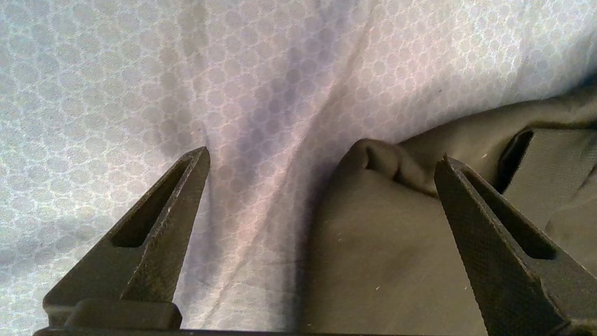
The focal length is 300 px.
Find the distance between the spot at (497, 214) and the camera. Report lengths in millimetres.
The camera is 91 millimetres from the spot at (497, 214).
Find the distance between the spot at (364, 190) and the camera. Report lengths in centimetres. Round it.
About 13 centimetres.
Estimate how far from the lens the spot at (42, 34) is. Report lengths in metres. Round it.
Its depth is about 0.10 metres.
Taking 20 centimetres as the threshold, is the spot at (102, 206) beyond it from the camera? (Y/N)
N.
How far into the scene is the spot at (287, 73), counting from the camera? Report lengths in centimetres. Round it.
Approximately 13 centimetres.
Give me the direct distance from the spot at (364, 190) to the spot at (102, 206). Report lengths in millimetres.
Somewhere around 109 millimetres.
